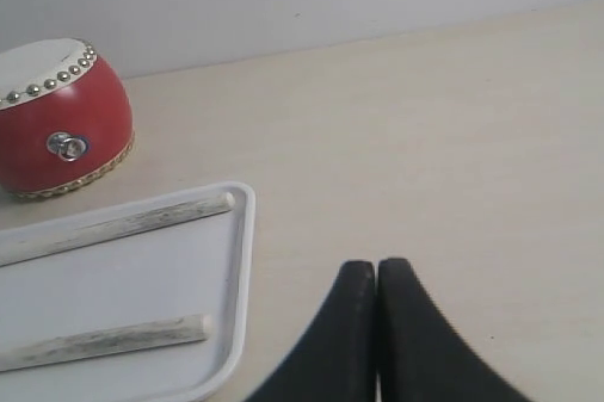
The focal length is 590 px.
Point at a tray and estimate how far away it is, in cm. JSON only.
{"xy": [240, 272], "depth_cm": 38.0}
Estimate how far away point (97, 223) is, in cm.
45.7
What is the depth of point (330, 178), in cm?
46.3
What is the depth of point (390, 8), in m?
0.649
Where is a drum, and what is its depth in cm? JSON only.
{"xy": [57, 119], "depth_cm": 47.8}
